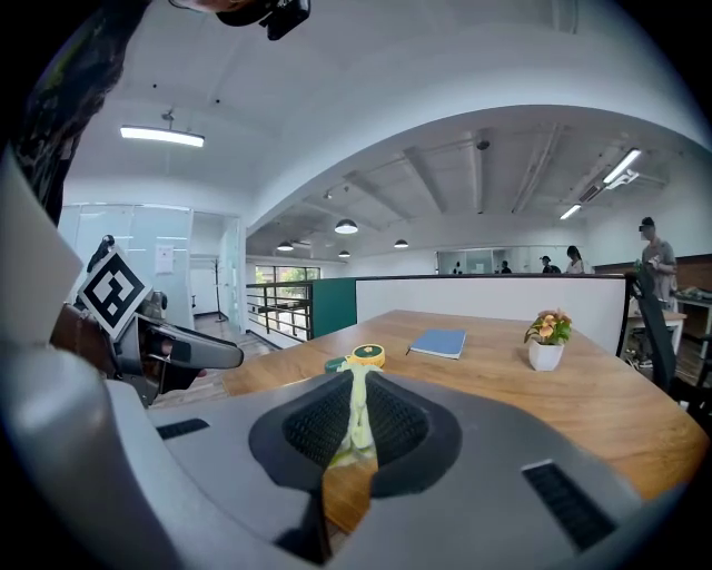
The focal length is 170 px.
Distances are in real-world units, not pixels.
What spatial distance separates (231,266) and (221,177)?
1.863 metres

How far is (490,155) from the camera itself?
2.258 m

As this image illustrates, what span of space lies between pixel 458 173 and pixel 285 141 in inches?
140.32

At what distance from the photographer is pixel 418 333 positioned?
2.068 ft

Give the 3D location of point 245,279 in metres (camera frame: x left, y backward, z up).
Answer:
(2.337, -3.063, 0.166)

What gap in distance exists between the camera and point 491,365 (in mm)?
340

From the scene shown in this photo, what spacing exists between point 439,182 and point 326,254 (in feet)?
12.643

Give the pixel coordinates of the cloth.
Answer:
(356, 410)

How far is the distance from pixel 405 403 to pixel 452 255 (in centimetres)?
567.6

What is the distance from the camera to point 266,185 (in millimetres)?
2537

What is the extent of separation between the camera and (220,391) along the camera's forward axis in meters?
1.208

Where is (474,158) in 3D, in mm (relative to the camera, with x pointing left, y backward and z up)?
(-2278, -2466, 2572)

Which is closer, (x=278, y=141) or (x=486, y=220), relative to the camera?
(x=278, y=141)

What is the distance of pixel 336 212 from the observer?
4651mm

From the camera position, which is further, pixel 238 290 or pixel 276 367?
pixel 238 290

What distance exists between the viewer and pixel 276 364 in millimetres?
392

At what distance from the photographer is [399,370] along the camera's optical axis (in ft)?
1.219

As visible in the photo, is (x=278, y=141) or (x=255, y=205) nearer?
(x=278, y=141)
